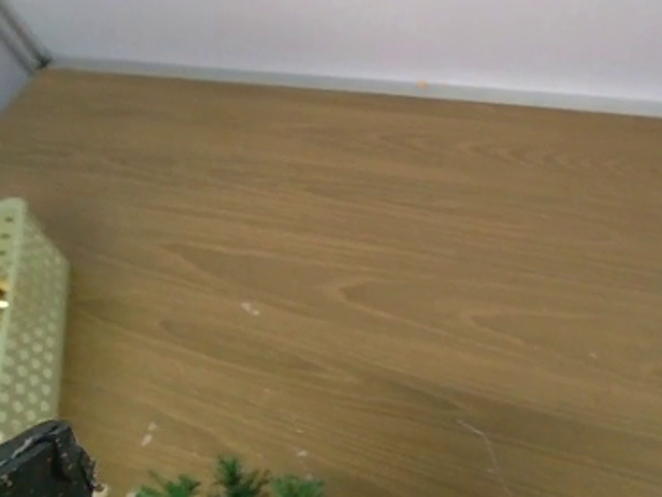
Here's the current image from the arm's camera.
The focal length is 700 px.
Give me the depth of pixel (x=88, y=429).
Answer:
It's roughly 0.57m from the lens.
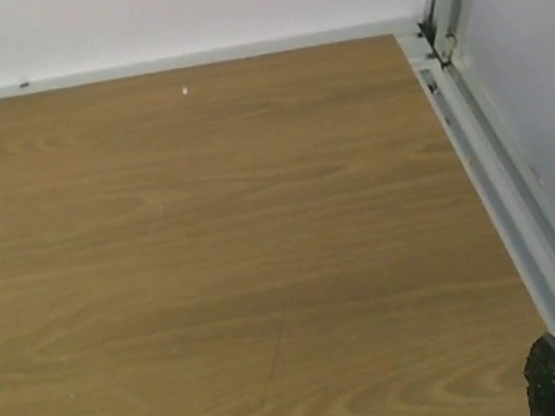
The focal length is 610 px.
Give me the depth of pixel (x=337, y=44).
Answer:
It's roughly 0.50m from the lens.
